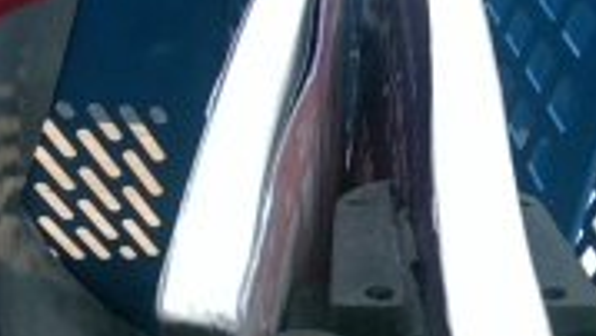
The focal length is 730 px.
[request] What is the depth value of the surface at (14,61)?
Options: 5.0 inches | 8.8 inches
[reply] 8.8 inches
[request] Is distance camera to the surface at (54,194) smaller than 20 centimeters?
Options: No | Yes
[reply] No
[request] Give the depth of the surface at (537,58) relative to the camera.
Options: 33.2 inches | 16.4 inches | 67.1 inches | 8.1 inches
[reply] 8.1 inches
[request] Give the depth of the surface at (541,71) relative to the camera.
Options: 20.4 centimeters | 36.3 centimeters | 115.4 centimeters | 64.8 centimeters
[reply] 20.4 centimeters
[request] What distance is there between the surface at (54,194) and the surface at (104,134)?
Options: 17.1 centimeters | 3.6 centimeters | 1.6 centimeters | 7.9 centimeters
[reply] 3.6 centimeters
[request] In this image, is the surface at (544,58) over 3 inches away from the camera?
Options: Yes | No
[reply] Yes
